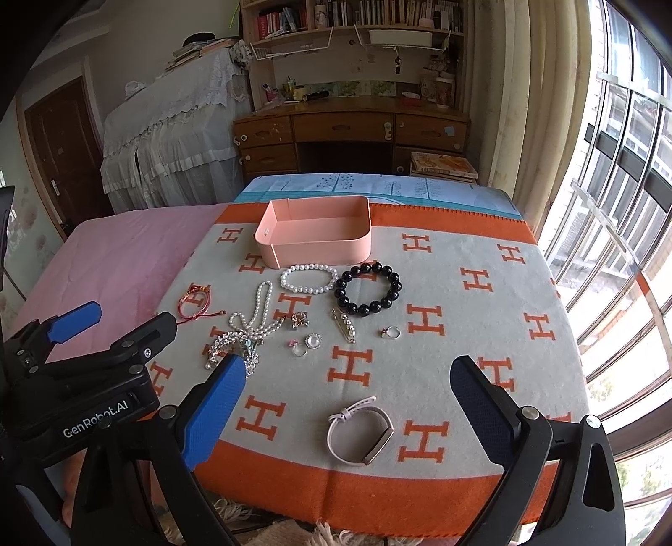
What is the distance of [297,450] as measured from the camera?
0.22 m

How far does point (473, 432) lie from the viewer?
0.716 feet

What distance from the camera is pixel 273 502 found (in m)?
0.18

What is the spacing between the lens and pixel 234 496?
18.4 cm

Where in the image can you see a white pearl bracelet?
[309, 278]

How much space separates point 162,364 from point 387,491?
329mm

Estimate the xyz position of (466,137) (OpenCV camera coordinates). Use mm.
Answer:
(550, -699, 951)

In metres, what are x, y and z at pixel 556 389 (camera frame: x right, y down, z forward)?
(0.266, 0.128, 0.228)

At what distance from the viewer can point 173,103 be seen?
3.291ft

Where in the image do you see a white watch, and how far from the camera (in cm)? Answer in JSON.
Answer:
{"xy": [360, 429], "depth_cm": 23.5}

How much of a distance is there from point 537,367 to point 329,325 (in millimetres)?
279

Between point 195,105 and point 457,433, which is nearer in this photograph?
point 457,433

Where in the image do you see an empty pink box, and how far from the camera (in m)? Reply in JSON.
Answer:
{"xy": [316, 232], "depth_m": 0.444}

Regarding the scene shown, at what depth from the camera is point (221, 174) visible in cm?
125.6

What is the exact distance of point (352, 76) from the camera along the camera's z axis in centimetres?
121.6

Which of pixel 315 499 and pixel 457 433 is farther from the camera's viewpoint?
pixel 457 433

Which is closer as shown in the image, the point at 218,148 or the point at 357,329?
the point at 357,329

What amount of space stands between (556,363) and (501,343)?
94mm

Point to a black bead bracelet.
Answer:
[368, 289]

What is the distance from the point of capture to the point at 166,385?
26.7 centimetres

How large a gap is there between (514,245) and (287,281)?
0.41m
